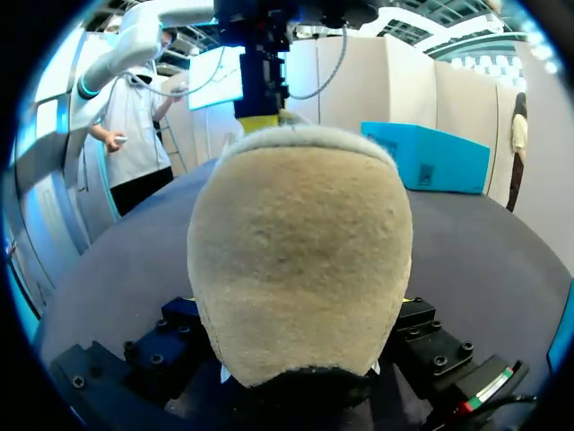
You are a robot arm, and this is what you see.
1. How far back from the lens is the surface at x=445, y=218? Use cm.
24 cm.
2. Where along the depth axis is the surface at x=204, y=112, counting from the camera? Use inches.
60 in.
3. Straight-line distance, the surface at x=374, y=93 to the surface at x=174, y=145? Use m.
2.16 m.
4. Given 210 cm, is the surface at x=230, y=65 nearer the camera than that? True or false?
True.
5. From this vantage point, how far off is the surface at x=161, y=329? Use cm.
6 cm.
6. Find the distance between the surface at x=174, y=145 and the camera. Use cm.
170 cm.
